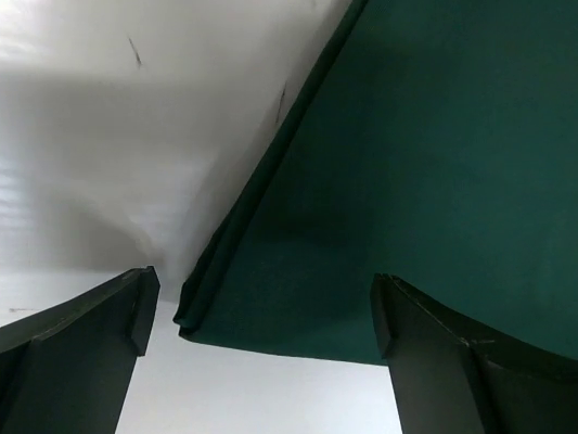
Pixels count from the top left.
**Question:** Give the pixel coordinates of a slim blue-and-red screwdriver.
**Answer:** I can't find the slim blue-and-red screwdriver in this picture.

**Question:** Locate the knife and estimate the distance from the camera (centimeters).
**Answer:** There isn't a knife in this view.

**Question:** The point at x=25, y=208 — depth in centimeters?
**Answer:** 12.4 centimetres

